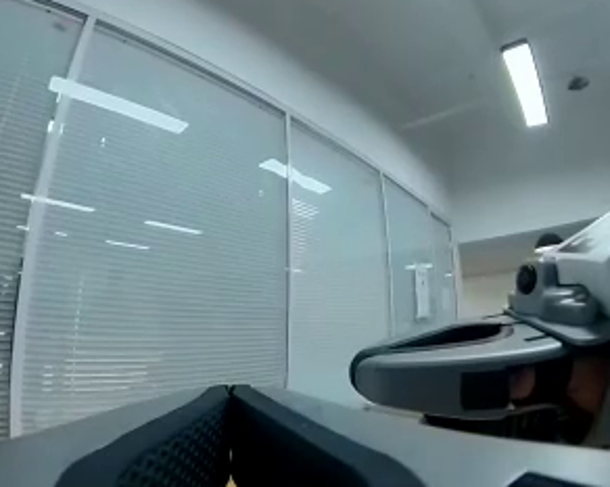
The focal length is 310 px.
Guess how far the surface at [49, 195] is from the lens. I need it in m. about 0.76 m
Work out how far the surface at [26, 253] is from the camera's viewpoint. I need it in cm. about 68 cm
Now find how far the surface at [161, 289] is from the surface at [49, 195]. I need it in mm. about 504 mm
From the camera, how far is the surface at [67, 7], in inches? about 32 in
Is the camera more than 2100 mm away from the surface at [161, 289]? no
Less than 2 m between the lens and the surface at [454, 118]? no
